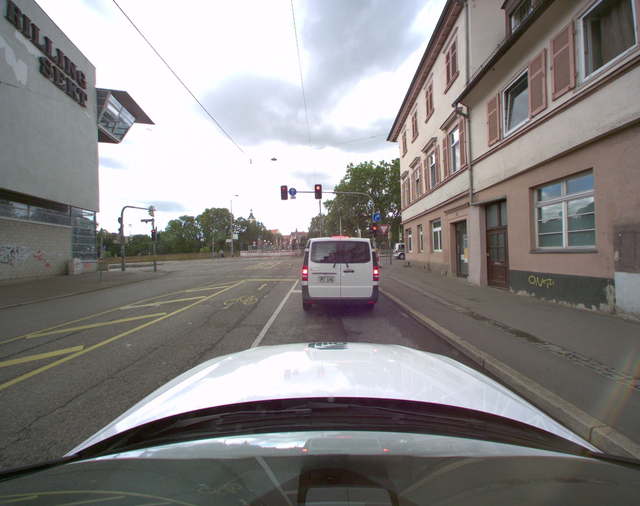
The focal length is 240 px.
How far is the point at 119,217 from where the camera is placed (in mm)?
21043

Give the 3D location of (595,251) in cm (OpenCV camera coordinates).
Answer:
(585, 1, 518)

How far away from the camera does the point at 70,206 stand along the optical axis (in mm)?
15593

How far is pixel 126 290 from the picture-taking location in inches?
405

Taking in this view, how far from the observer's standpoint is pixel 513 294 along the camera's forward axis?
7.28 metres

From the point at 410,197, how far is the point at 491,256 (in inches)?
370

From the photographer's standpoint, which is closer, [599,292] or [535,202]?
[599,292]

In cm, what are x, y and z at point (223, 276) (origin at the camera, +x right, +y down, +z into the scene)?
(-562, 139, 1333)

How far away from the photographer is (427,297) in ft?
23.8

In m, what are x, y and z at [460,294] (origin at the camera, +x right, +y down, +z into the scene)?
(4.30, 1.35, 7.57)

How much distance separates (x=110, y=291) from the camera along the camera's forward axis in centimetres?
1021

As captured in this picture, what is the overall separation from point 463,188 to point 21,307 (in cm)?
1620

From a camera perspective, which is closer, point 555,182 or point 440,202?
point 555,182

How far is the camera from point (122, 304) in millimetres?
7210

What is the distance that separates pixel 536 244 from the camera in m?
6.82

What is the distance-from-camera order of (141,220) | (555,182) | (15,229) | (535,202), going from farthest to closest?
(141,220) > (15,229) > (535,202) > (555,182)

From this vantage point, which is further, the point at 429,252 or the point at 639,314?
the point at 429,252

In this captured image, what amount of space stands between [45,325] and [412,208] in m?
17.5

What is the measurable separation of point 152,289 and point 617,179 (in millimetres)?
14153

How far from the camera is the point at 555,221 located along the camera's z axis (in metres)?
6.23

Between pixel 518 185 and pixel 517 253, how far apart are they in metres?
2.00

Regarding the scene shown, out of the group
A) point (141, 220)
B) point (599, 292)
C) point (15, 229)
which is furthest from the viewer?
point (141, 220)

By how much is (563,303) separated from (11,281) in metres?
23.8
